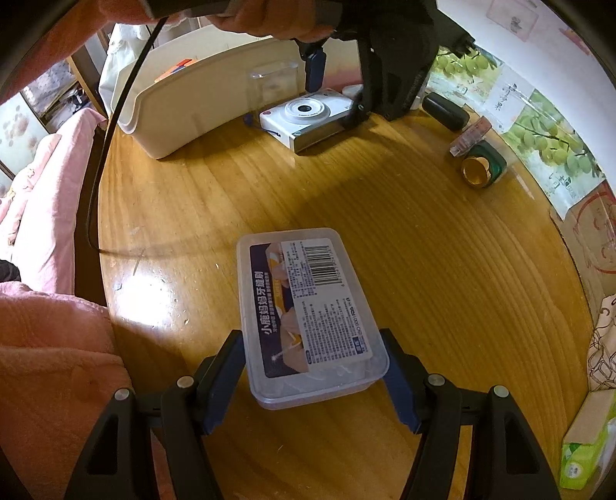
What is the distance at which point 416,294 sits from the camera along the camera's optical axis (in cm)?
15.3

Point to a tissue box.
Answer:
(581, 453)

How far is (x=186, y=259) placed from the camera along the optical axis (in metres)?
0.160

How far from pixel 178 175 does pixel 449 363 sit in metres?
0.275

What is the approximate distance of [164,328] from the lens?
5.64 inches

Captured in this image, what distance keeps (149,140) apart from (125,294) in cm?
14.4

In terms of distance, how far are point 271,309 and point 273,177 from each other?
126 millimetres

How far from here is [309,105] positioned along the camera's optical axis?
0.177 meters

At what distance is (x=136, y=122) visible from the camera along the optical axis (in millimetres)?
132

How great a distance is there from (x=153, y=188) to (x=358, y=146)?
0.654 feet

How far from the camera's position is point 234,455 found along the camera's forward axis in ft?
0.384

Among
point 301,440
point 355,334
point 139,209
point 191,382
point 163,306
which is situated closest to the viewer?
point 191,382

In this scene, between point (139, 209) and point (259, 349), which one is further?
point (139, 209)

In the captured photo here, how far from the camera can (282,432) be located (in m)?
0.124

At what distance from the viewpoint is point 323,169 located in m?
0.184

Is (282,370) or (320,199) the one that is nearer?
(282,370)

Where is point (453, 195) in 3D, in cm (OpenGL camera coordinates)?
(12.9, 6.9, -18.0)

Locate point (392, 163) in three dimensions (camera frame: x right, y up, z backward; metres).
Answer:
(0.072, 0.097, -0.189)

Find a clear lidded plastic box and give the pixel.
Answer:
[308, 307]
